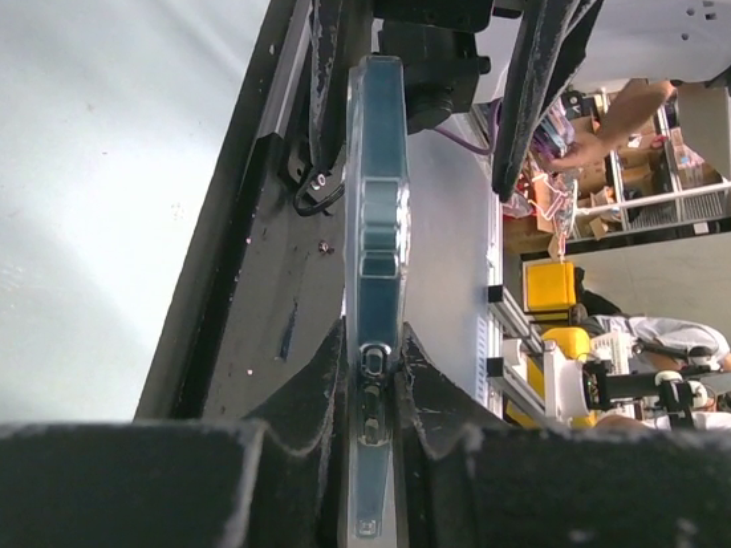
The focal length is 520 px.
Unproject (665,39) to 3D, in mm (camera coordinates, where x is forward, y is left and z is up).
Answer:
(364, -217, 170)

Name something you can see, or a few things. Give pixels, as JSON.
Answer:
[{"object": "thin clear plastic phone case", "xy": [377, 185]}]

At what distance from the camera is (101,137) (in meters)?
0.280

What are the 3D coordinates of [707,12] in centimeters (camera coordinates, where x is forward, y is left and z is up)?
(36.0, -24.6, 18.8)

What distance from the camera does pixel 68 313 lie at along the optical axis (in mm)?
251

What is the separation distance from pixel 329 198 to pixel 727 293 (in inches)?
193.09

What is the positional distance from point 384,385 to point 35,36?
0.870 feet

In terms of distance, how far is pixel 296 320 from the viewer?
39.6 centimetres

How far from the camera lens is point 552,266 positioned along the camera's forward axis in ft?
13.777

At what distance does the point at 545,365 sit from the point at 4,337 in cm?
93.3

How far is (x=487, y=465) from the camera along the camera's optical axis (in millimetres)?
38

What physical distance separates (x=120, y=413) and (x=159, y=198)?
0.123m

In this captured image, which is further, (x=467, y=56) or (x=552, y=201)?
(x=552, y=201)

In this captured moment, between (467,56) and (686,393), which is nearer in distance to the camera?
(467,56)

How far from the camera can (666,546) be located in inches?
1.15

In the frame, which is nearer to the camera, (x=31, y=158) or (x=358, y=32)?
(x=358, y=32)

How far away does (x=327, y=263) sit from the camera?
43.8 cm

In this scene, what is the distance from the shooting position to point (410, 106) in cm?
38.8
